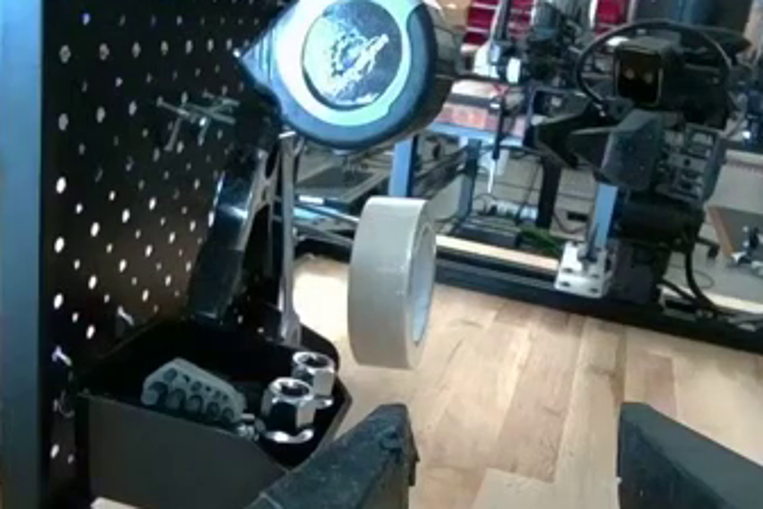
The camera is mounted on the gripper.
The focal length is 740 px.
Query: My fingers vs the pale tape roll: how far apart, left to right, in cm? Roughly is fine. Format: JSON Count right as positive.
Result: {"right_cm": -5}
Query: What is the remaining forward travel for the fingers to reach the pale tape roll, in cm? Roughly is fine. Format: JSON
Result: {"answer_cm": 33}
